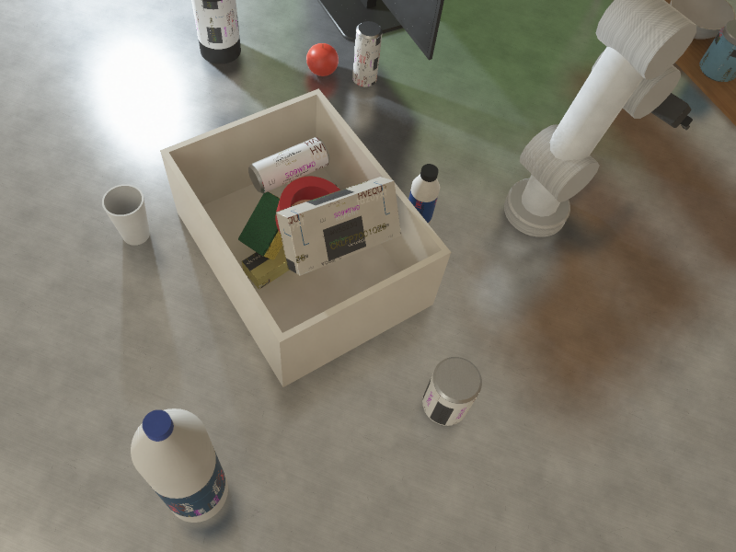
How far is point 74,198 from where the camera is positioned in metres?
1.213

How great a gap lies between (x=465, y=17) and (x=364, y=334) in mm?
896

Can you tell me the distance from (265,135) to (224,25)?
1.092 feet

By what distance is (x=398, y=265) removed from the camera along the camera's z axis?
118.6 cm

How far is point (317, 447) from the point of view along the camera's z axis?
1.013 m

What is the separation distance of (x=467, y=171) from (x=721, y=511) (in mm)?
737

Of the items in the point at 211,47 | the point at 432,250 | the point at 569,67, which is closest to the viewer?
the point at 432,250

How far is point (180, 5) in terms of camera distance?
59.50 inches

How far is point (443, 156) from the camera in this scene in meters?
1.338

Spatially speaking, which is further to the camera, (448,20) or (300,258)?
(448,20)

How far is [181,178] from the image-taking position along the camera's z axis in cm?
104.5

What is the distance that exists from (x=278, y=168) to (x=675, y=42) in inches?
24.60

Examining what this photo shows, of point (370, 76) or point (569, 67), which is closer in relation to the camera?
point (370, 76)

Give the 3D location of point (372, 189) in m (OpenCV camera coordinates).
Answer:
(0.006, -0.134, 1.015)

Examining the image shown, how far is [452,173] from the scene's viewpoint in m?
1.318

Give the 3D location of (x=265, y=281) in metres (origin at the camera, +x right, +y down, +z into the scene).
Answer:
(-0.177, 0.009, 1.135)

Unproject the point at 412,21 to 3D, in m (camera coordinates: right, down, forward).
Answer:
(0.092, -0.524, 1.353)

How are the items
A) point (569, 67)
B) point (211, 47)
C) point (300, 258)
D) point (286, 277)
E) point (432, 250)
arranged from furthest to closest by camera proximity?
1. point (569, 67)
2. point (211, 47)
3. point (286, 277)
4. point (432, 250)
5. point (300, 258)

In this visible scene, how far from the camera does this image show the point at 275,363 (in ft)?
3.347

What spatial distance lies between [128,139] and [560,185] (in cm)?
82.8

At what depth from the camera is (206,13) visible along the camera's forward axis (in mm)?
1314

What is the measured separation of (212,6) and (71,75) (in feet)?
1.109
